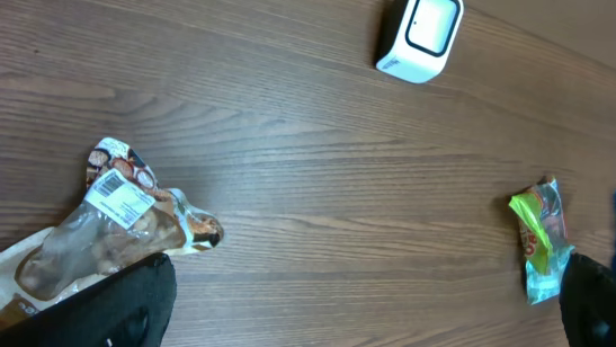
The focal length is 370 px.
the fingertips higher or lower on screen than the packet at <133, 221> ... lower
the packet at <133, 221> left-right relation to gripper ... left
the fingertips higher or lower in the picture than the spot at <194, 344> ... higher
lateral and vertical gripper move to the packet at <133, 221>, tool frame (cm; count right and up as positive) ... -21, -13
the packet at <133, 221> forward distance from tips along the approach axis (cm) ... 19
